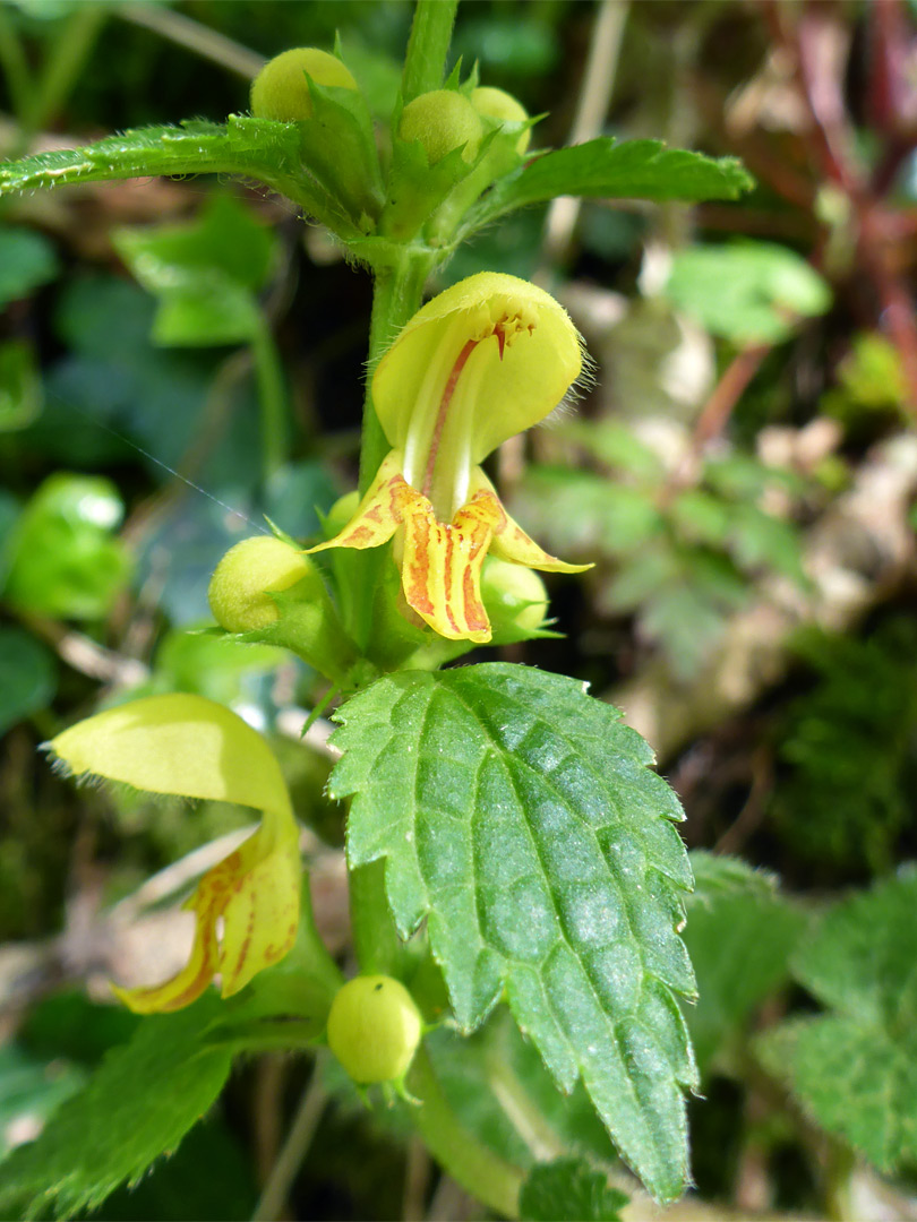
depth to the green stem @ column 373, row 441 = 8.7 cm
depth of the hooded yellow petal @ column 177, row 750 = 8.8 cm
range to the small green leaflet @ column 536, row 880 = 7.1 cm
